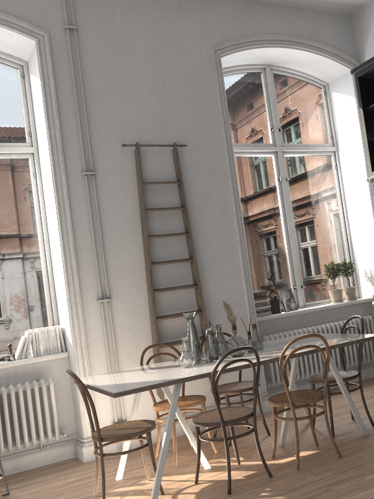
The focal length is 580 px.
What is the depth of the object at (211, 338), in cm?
448.7
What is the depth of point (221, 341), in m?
4.557
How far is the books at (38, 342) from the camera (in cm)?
520.3
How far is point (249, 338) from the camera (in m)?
4.598
